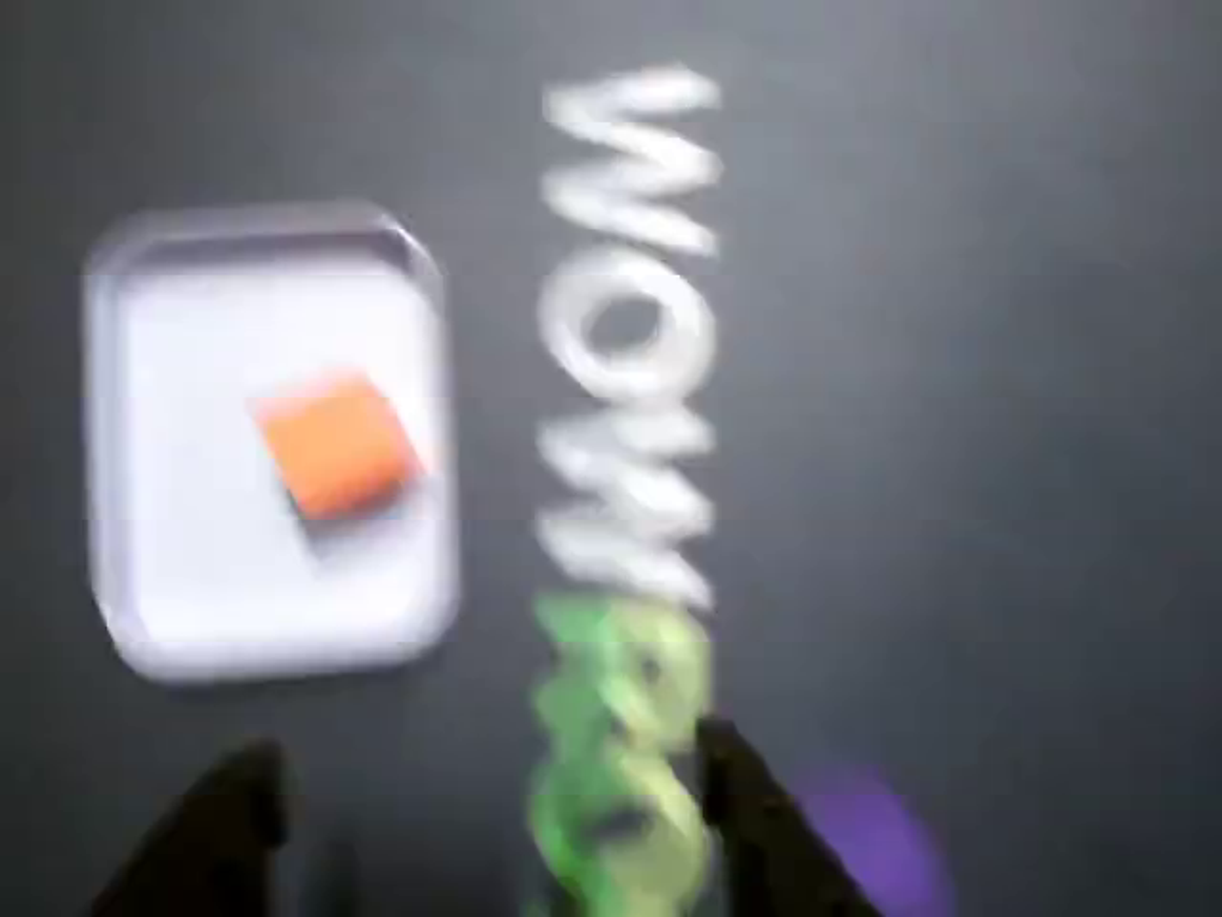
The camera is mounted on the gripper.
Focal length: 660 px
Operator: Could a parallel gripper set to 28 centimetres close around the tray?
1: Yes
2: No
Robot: 1
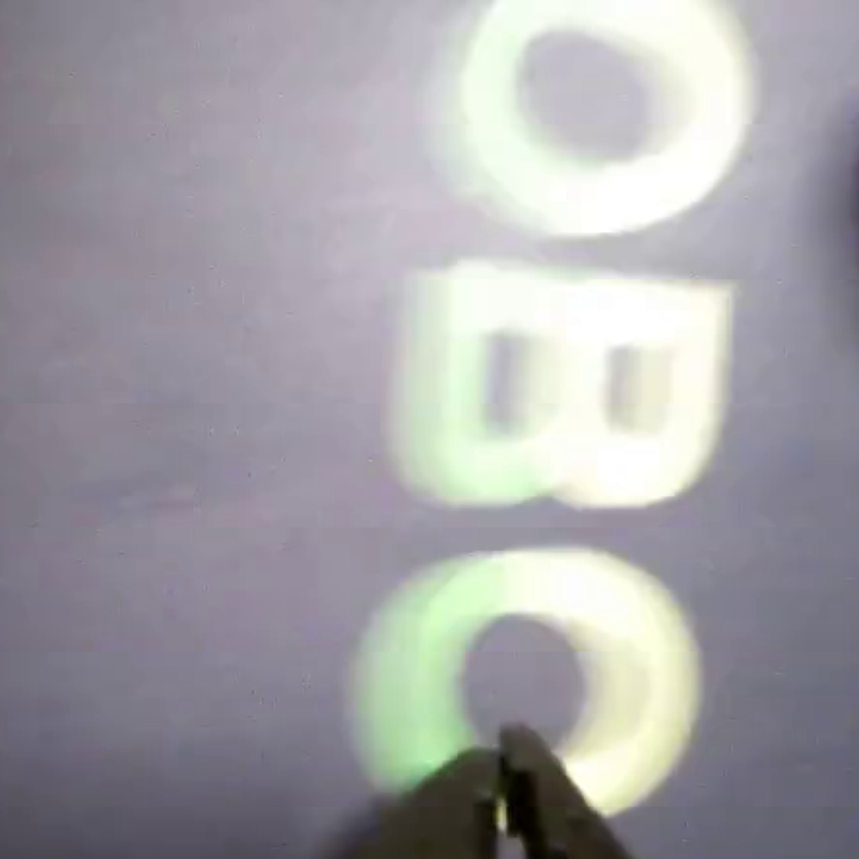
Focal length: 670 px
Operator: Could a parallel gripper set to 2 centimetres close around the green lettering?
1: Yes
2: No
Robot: 2
